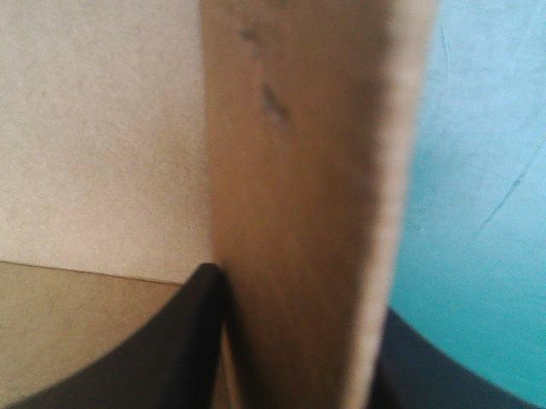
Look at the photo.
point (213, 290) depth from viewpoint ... 103 millimetres.
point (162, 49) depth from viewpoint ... 141 millimetres.
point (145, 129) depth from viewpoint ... 151 millimetres.
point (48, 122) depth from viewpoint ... 156 millimetres.
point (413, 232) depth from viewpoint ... 154 millimetres.
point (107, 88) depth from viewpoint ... 148 millimetres.
